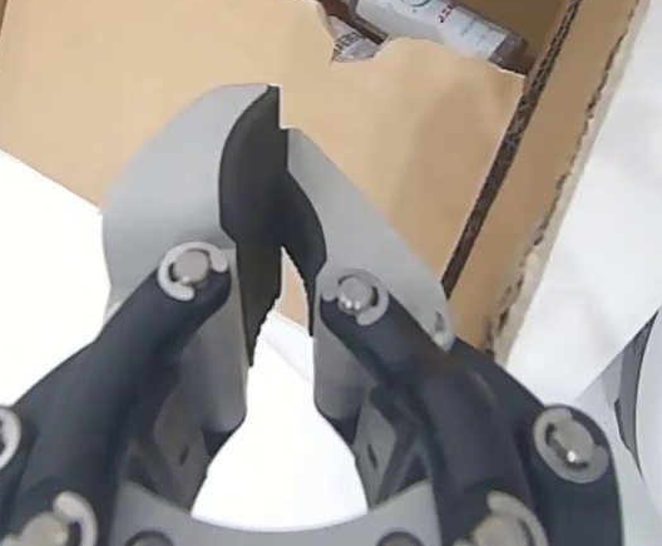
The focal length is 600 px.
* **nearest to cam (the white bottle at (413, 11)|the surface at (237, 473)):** white bottle at (413, 11)
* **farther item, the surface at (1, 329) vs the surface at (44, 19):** surface at (1, 329)
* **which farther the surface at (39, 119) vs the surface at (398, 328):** surface at (39, 119)
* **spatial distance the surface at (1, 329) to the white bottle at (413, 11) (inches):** 16.2
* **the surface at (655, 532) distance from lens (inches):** 37.5
